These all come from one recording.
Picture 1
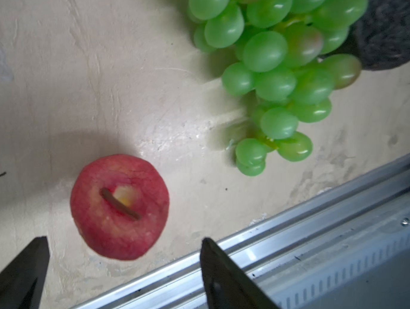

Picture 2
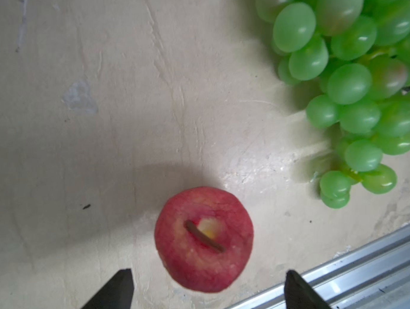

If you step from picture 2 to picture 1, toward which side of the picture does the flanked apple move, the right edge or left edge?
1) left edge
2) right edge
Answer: 1
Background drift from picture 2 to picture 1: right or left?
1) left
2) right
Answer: 1
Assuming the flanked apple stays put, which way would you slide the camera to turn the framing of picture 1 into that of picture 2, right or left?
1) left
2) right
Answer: 1
